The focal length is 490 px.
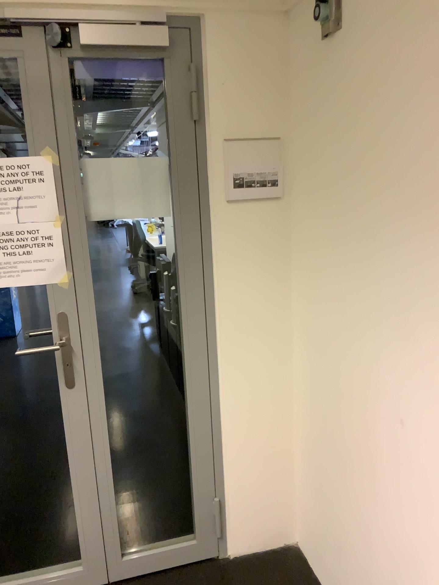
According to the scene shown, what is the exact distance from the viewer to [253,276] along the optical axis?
1.84m

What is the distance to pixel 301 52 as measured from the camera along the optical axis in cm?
160

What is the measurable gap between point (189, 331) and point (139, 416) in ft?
5.53

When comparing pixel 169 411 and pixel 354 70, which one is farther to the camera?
pixel 169 411

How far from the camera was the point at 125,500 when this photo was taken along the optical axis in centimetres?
243

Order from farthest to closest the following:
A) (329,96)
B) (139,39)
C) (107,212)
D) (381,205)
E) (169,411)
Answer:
1. (169,411)
2. (107,212)
3. (139,39)
4. (329,96)
5. (381,205)

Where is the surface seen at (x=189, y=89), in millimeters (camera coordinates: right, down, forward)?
(-97, -667, 1658)

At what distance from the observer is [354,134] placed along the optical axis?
1351 millimetres

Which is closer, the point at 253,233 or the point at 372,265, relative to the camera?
the point at 372,265

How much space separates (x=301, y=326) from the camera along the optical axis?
73.8 inches

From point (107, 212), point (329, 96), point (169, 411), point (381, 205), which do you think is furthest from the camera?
point (169, 411)

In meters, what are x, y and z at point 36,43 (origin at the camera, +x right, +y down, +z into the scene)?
(-0.57, -0.75, 1.52)

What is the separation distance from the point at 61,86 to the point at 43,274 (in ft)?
2.01

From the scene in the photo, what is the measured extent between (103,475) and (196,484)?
38 centimetres

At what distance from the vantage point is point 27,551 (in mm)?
2164

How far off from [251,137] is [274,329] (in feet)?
2.37

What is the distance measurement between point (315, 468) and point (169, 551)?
0.75m

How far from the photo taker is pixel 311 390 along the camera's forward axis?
185cm

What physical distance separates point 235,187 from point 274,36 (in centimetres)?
53

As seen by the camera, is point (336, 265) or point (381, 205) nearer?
point (381, 205)

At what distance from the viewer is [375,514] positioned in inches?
56.9

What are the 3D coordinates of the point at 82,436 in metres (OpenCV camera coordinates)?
(-0.50, 0.56, 1.81)

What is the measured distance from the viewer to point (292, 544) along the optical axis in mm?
2109
